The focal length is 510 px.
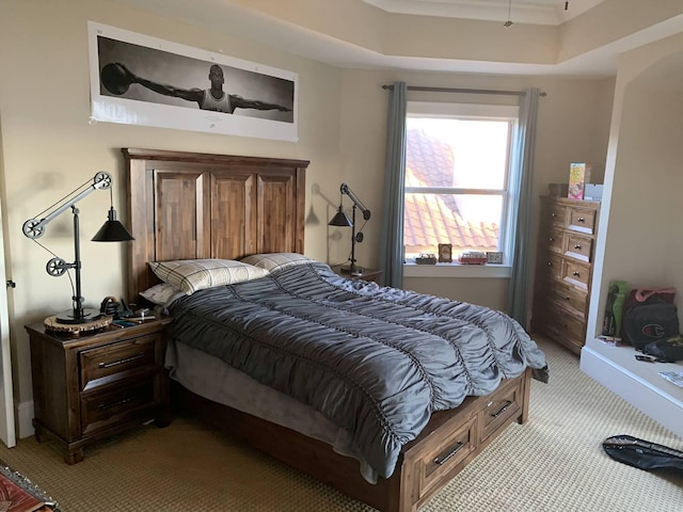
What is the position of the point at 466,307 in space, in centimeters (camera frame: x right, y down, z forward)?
(71, 29, 291)

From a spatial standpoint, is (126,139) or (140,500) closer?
(140,500)

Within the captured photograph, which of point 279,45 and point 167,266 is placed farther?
point 279,45

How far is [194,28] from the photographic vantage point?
3.23 metres

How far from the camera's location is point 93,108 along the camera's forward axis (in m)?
2.81

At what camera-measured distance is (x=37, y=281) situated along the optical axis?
267cm

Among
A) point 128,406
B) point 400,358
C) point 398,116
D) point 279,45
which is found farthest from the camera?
point 398,116

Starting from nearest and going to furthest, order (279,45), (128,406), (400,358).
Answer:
(400,358), (128,406), (279,45)

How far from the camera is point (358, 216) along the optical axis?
4512 mm

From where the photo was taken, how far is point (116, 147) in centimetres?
294

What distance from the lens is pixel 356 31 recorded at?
3605 millimetres

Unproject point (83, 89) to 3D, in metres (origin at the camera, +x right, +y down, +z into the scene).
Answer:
(-1.39, -0.90, 2.76)

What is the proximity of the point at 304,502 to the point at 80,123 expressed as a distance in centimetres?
226

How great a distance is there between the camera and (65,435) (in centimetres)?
246

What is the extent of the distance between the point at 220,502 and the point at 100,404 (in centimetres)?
81

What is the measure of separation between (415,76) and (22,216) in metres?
3.17

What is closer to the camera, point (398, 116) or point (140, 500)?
point (140, 500)

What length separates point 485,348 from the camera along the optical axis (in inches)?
99.9

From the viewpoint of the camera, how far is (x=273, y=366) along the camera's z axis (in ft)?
7.64

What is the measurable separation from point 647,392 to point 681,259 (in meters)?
1.16

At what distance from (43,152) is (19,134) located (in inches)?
5.2

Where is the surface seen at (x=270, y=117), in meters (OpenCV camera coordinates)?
(-0.53, -1.02, 3.78)

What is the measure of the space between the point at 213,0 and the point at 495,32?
2.22 meters
